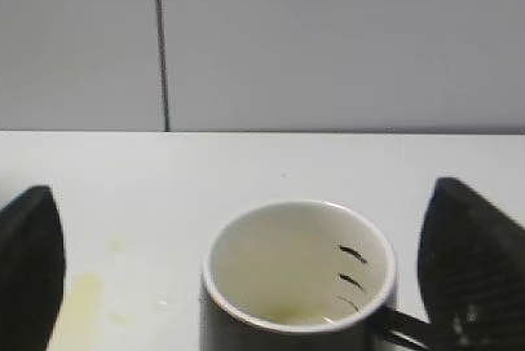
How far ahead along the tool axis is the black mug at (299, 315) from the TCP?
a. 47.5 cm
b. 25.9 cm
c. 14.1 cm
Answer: c
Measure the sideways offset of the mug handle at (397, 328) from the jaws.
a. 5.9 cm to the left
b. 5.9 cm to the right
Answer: b
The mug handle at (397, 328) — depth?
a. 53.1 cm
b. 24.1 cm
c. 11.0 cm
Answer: b
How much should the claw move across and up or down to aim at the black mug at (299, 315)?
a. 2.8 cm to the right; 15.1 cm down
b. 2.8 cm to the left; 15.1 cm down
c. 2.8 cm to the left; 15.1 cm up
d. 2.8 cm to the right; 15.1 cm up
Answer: a
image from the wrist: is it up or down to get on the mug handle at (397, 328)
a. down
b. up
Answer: a
